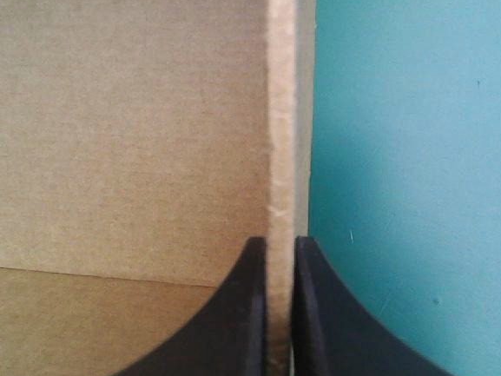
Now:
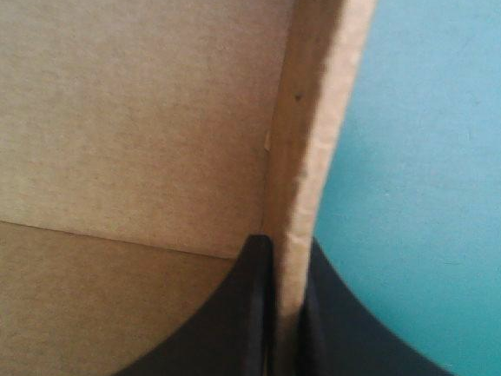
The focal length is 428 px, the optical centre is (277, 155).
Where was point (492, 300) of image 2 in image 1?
hidden
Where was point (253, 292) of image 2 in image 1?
on the gripper
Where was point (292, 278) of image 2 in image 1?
moved
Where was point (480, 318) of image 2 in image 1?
hidden
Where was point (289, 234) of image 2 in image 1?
moved
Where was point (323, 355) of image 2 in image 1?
on the gripper
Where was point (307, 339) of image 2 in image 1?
on the gripper
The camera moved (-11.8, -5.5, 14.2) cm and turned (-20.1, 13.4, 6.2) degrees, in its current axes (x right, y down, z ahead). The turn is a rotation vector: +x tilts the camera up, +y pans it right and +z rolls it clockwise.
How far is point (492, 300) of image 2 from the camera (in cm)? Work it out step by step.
In image 1: hidden, so can't triangulate
Depth ≈ 21.4 cm
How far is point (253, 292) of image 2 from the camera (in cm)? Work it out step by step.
In image 1: it moves with the camera, so can't triangulate
Depth ≈ 8.8 cm
